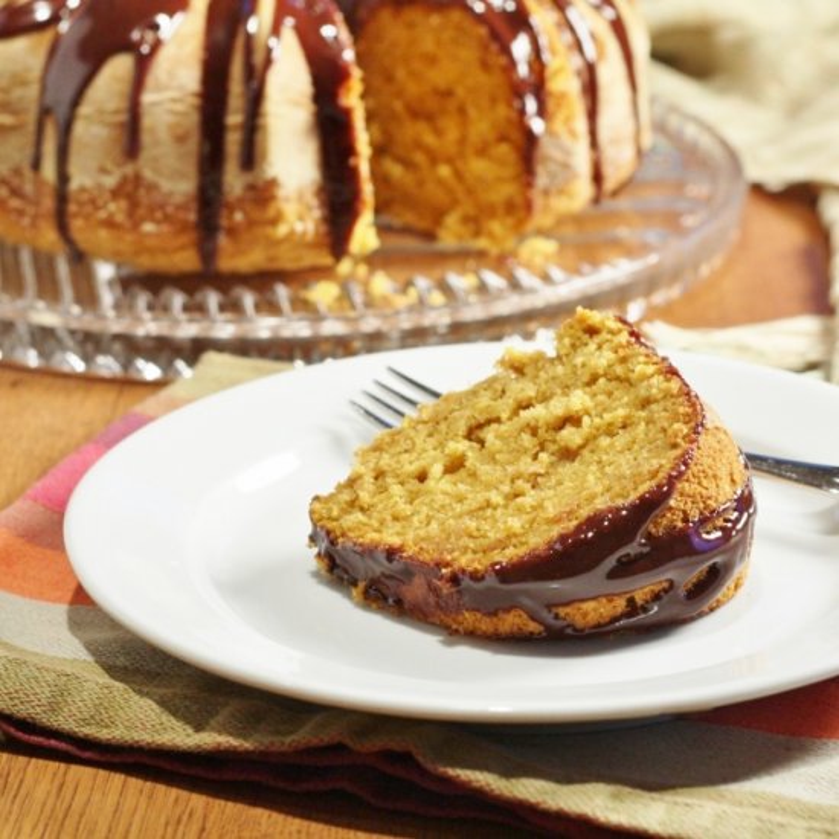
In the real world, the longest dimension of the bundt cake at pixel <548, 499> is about 4.2 in.
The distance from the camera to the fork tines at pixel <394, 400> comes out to 28.4 in.
